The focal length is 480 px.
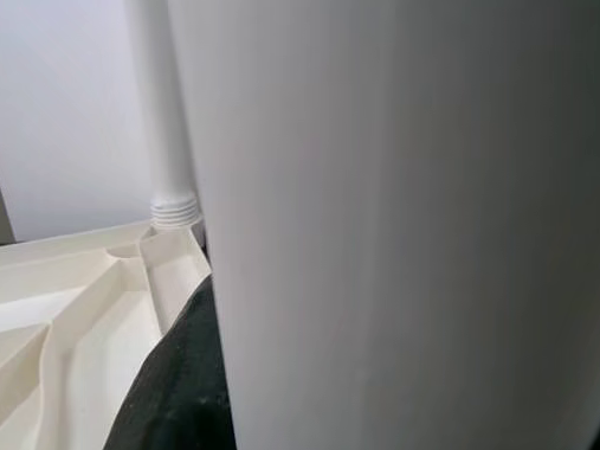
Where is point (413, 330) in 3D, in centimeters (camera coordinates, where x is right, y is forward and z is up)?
(1.2, 4.9, -1.1)

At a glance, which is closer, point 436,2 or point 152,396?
point 436,2

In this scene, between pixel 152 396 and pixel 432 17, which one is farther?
pixel 152 396

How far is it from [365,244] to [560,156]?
0.063 feet

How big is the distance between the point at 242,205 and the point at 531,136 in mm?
29

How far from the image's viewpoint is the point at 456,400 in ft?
0.174

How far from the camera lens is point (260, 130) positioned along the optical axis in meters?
0.047

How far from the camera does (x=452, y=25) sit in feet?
0.124

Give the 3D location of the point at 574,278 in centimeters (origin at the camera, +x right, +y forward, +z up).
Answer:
(2.8, 4.8, -0.5)

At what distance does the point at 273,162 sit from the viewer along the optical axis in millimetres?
48

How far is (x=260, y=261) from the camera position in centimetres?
5.4

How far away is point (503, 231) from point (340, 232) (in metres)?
0.015

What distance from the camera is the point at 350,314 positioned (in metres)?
0.051

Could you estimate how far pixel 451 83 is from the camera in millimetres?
39

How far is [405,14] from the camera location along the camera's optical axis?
3.8 cm

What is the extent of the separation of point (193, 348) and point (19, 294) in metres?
0.437

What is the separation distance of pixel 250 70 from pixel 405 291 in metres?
0.026

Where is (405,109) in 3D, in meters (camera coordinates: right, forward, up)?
(0.009, 0.041, 0.010)

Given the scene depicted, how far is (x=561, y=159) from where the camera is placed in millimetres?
41
